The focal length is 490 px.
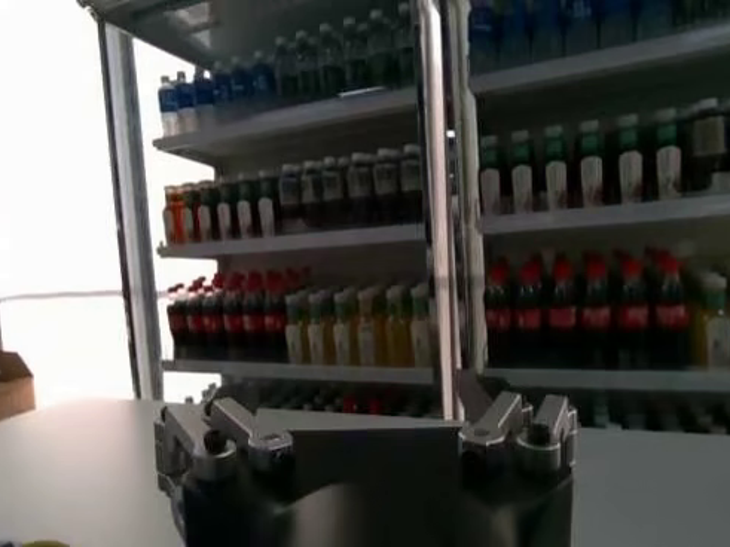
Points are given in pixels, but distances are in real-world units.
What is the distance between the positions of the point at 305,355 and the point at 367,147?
2.211ft

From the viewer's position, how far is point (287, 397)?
61.00 inches

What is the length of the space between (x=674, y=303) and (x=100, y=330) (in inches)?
100.11

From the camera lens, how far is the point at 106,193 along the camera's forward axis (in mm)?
2444

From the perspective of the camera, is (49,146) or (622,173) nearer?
(622,173)

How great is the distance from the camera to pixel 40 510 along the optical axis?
0.53 m

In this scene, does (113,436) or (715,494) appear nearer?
(715,494)

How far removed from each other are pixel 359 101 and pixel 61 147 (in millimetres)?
2011

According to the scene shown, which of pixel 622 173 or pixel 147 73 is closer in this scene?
pixel 622 173

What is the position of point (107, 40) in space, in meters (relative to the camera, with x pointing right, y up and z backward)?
(-0.741, 0.669, -1.393)

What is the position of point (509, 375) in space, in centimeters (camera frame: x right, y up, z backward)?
(33.3, -23.6, -115.0)

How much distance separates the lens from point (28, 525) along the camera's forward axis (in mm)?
502

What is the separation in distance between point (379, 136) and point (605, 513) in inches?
49.29

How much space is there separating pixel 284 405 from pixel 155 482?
3.100ft

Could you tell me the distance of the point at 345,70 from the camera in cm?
133.4

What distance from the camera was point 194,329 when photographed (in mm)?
1491

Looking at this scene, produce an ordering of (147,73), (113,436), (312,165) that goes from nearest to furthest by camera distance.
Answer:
(113,436) → (312,165) → (147,73)

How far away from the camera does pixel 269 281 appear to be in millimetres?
1502

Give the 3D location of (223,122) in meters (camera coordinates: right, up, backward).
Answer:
(-0.433, 0.461, -1.497)

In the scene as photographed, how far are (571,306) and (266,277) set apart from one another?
2.928 ft

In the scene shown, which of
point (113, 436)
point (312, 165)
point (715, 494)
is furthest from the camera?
point (312, 165)

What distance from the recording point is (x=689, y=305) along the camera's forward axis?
1.06 m

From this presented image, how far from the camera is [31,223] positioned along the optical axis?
8.710 feet
